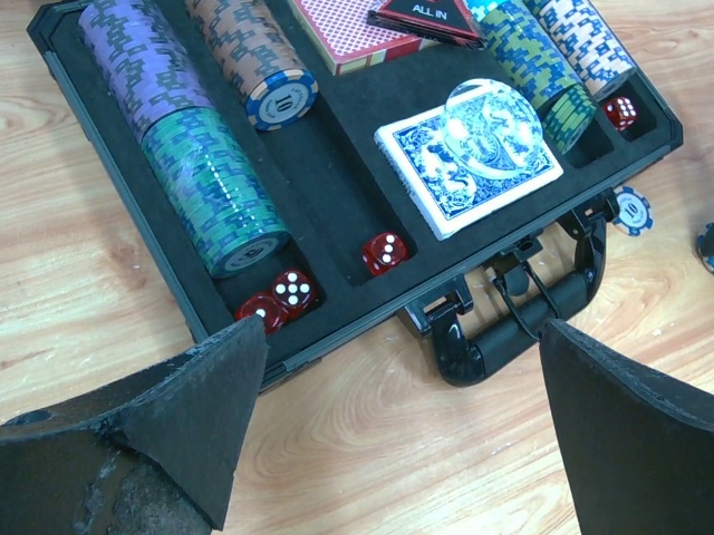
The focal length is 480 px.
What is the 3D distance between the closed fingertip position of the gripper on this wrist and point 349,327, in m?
0.072

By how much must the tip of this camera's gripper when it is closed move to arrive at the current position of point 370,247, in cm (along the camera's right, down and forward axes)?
(-0.7, -2.8, 9.1)

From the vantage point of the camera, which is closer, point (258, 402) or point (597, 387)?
point (597, 387)

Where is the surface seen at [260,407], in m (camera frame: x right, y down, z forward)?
(-0.048, 0.071, 0.250)

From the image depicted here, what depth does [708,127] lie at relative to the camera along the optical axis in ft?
1.285

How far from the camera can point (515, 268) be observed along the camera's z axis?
0.883 feet

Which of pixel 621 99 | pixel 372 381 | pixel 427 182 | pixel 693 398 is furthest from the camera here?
pixel 621 99

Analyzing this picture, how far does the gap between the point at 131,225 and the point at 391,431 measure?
0.177 metres

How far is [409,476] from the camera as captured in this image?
252mm

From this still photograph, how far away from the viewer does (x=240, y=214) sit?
21.0 cm

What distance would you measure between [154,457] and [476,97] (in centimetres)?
23.7

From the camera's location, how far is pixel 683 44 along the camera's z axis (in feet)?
1.380

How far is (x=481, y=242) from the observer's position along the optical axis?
24.6 cm

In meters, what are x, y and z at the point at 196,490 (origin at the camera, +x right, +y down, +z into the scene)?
(-0.033, 0.047, 0.103)

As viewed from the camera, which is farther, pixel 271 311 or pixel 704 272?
pixel 704 272

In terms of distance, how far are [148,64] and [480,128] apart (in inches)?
6.37

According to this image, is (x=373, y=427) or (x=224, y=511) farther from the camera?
(x=373, y=427)

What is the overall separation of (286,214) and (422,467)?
0.150 meters

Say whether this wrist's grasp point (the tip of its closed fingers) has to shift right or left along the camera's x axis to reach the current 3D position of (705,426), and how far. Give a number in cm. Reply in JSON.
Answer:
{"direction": "right", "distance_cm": 3.8}

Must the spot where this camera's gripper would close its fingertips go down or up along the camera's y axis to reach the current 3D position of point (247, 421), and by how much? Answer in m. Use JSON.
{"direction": "down", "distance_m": 0.024}

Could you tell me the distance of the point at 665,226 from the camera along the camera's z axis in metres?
0.344

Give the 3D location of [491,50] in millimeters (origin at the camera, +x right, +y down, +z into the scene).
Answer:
(83, -134, 290)

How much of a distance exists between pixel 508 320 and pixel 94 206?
0.233 metres

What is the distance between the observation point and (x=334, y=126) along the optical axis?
258 mm

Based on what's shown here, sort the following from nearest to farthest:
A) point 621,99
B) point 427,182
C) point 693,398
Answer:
1. point 693,398
2. point 427,182
3. point 621,99

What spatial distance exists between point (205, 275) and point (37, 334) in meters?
0.096

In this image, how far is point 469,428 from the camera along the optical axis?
266mm
